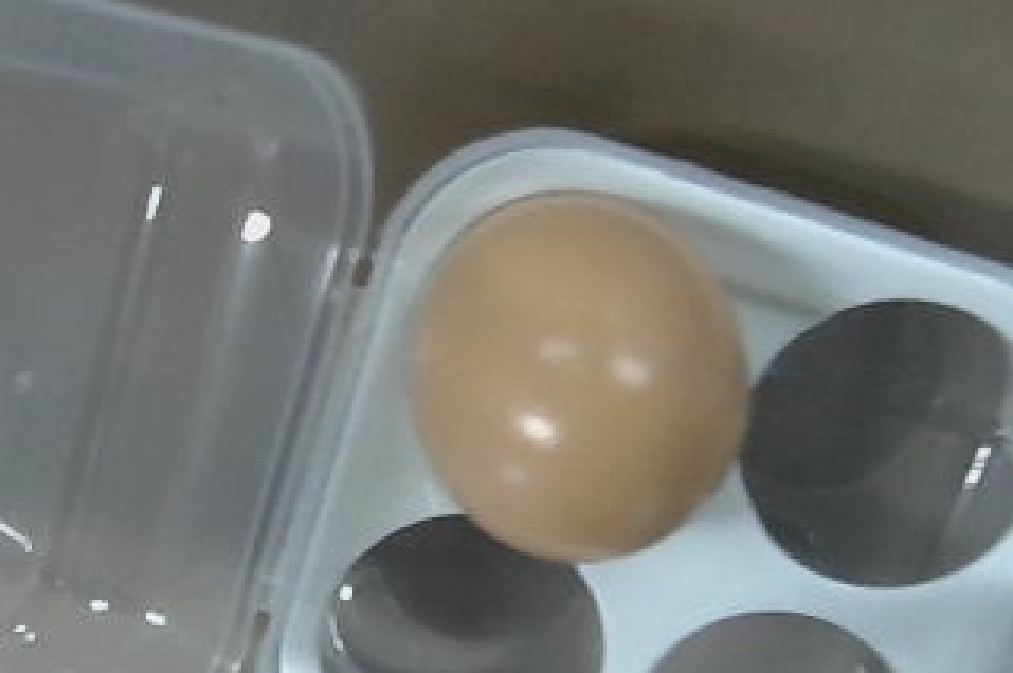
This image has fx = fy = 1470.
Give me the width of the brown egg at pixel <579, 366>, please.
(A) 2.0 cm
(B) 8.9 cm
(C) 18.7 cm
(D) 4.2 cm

D

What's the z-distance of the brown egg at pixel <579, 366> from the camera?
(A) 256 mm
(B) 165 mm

B

